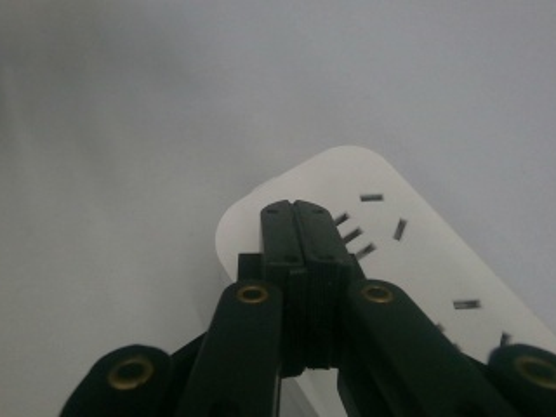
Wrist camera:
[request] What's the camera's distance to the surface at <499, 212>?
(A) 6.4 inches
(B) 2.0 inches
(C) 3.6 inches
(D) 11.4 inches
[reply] A
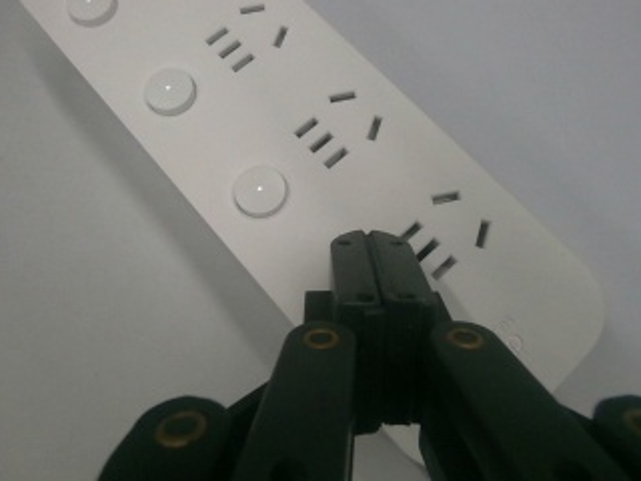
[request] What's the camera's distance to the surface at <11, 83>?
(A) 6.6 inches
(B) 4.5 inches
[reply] A
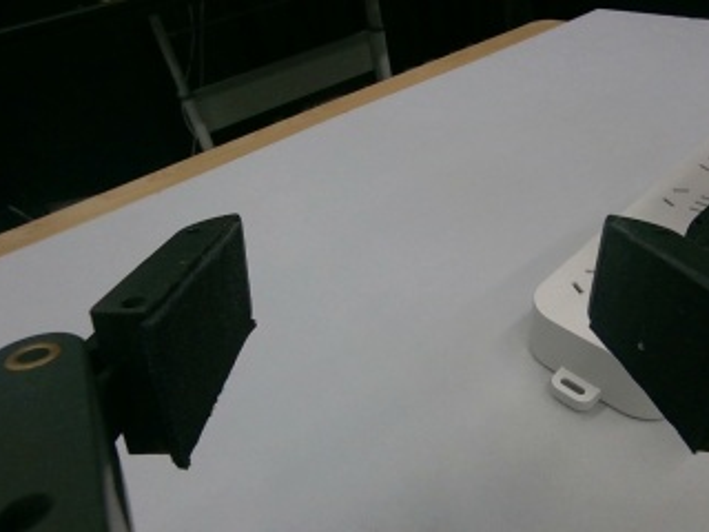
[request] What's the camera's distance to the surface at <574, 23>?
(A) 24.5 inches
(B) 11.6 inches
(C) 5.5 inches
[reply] A
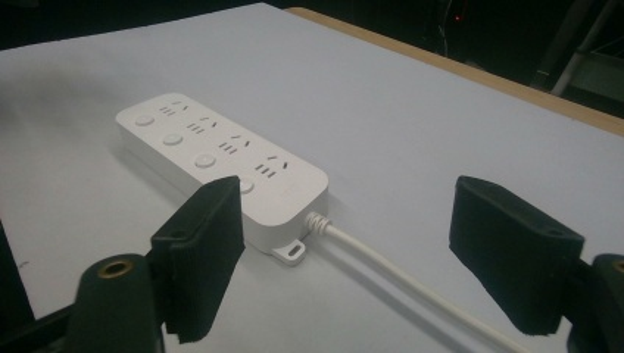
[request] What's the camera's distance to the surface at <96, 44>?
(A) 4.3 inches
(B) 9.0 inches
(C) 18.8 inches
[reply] C
